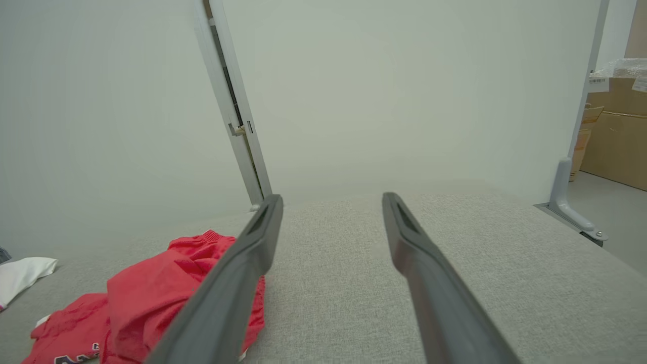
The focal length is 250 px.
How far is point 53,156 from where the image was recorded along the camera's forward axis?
0.707 m

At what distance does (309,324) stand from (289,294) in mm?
44

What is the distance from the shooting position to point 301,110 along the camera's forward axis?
69.3 cm

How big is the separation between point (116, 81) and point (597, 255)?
998 mm

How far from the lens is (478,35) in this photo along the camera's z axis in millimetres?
637

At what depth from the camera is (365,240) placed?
0.347 m

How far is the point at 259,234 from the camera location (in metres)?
0.088

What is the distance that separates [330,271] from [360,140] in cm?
49.5

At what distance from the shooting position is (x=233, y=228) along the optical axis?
0.435 metres

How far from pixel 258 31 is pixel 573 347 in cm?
75.7

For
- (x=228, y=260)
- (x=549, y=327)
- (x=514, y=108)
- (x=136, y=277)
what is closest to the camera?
(x=228, y=260)

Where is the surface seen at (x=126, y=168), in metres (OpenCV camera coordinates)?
(-0.592, -0.038, 0.732)

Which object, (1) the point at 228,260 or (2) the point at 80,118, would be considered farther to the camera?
(2) the point at 80,118

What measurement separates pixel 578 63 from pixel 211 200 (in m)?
1.143

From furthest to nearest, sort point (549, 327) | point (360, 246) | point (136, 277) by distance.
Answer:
point (360, 246)
point (136, 277)
point (549, 327)

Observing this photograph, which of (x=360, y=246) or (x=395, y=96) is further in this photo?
(x=395, y=96)

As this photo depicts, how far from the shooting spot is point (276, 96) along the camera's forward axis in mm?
677

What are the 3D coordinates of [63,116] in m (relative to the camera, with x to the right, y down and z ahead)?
(-0.729, -0.182, 0.665)

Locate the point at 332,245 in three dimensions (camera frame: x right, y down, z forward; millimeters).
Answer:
(12, 91, 347)

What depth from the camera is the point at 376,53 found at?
64.6 centimetres

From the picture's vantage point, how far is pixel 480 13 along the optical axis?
620 mm

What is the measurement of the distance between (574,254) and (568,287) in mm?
62

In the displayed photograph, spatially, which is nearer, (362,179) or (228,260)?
(228,260)
